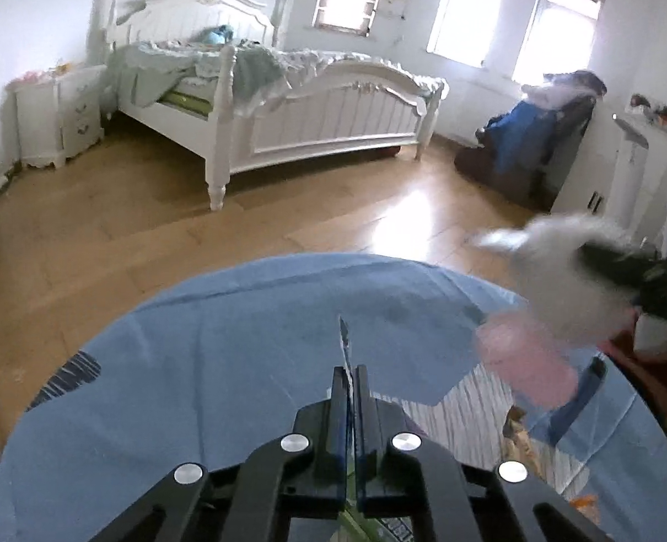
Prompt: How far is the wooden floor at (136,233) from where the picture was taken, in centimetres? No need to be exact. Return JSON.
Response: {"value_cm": 121}

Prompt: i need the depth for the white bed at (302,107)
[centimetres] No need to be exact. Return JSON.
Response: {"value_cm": 149}

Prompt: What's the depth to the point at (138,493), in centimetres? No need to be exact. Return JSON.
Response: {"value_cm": 12}

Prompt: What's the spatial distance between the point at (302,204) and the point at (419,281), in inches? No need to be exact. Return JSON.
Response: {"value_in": 54}

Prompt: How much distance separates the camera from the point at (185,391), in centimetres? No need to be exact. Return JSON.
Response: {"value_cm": 18}

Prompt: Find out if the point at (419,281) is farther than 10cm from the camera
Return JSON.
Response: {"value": true}

